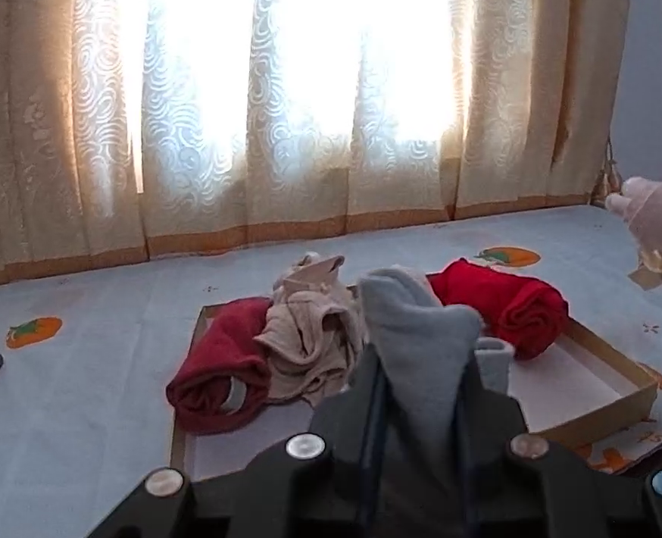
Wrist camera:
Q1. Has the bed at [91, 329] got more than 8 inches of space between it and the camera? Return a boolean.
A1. True

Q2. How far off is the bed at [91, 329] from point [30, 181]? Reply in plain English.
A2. Around 10.3 inches.

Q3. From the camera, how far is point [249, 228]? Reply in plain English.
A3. That's 25.1 inches.

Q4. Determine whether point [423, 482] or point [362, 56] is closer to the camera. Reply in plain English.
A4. The closer one is point [423, 482].

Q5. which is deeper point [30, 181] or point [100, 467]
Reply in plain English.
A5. Point [30, 181] is the farther one.

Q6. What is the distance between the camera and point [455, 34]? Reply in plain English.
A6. Roughly 23.2 inches.

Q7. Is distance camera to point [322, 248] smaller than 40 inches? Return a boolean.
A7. True

